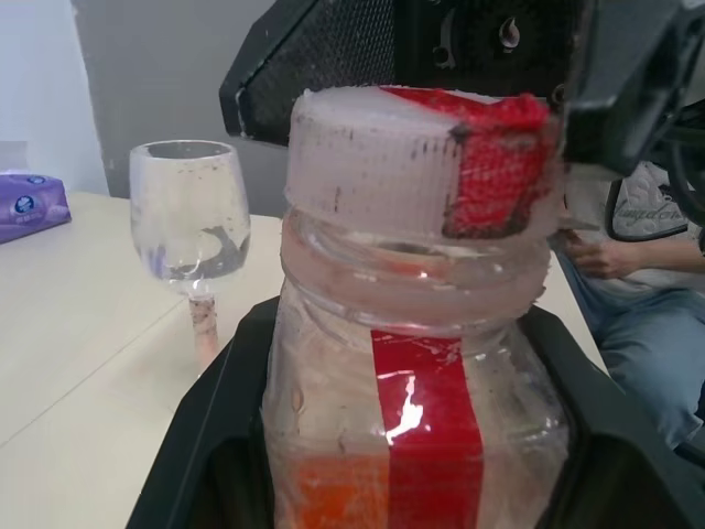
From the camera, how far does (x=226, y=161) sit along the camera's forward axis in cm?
23.7

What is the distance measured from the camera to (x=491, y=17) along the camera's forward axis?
0.334 feet

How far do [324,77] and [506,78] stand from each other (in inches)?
2.08

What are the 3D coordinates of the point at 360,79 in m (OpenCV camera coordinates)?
(0.002, -0.038, 0.090)

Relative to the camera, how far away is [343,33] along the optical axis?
0.078m

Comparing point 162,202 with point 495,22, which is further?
point 162,202

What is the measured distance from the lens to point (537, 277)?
0.063 meters

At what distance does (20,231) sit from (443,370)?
638 mm

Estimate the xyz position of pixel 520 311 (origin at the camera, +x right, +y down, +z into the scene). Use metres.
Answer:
(0.024, 0.007, 0.063)

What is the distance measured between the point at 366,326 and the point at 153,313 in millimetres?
388

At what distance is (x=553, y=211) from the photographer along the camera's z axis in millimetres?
62

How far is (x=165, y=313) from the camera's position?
40.2 cm

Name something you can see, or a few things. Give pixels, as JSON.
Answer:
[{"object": "bottle", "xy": [418, 418]}]

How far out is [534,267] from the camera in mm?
62

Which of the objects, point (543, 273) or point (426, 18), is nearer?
point (543, 273)

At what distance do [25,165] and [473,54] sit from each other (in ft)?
2.185

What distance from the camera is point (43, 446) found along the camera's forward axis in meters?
0.260

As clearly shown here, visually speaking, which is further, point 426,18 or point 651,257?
point 651,257
